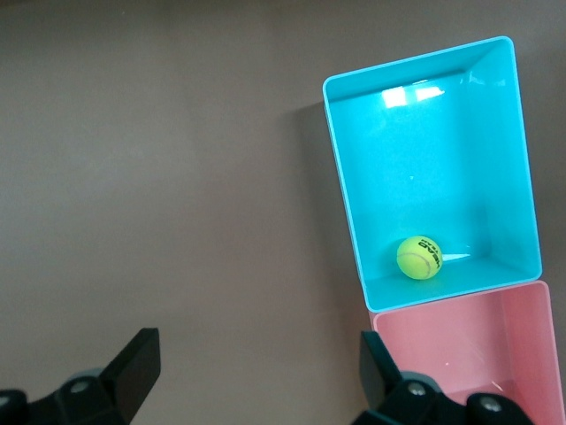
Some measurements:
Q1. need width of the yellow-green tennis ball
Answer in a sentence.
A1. I'd say 63 mm.

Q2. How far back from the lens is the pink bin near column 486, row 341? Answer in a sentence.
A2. That's 575 mm.

